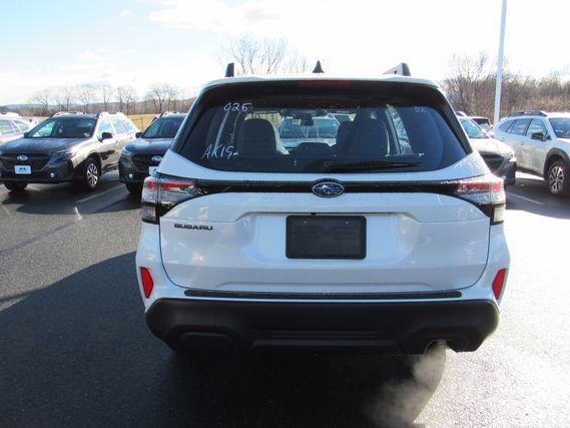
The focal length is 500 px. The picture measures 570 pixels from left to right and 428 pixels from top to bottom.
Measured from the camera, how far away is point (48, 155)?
32.8 feet

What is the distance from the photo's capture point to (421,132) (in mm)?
2648

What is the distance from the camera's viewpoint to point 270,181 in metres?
2.37

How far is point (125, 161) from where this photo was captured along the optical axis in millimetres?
9812

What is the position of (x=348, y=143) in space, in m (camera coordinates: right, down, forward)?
(0.34, -0.37, 2.67)

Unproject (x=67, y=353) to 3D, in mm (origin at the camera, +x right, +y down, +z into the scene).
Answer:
(-1512, 968, 3469)

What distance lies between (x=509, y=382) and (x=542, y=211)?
6.49 m

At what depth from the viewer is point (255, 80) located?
105 inches

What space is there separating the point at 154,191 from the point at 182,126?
1.38 ft

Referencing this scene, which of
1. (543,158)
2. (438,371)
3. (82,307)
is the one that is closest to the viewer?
(438,371)

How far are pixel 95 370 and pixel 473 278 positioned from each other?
2.39 metres

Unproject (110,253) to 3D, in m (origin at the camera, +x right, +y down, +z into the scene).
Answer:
(-2.10, 0.47, 6.02)

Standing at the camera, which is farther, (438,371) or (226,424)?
(438,371)

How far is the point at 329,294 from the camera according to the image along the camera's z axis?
242 cm

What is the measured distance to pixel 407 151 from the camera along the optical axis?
8.48 feet

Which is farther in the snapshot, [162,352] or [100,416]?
[162,352]

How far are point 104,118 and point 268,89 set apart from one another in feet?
35.0

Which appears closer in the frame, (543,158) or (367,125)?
(367,125)

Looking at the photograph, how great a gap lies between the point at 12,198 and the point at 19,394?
833 cm

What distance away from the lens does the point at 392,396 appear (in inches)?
116

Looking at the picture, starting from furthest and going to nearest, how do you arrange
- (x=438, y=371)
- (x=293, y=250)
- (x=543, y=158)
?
1. (x=543, y=158)
2. (x=438, y=371)
3. (x=293, y=250)

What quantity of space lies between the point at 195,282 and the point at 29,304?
2662 millimetres

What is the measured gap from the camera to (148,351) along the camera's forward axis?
137 inches
